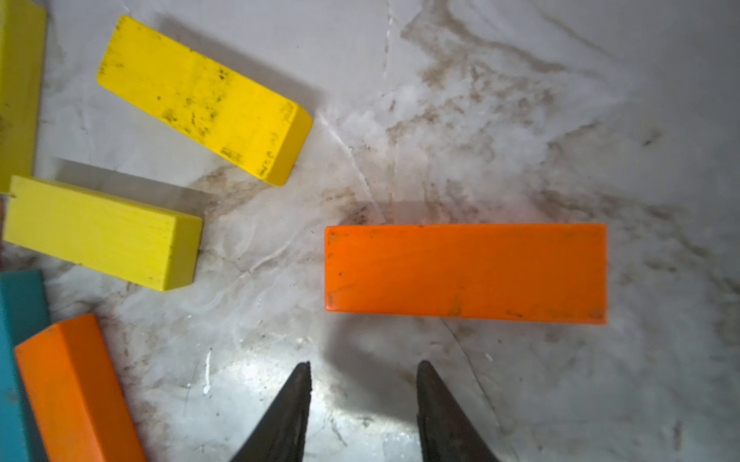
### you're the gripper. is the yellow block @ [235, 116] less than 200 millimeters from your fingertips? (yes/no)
yes

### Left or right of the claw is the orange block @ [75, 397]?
left

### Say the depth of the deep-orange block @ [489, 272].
roughly 83 millimeters

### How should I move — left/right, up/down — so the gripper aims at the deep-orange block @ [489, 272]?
39 millimeters to the right, then 39 millimeters up

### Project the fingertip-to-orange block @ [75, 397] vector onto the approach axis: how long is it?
roughly 6 millimeters

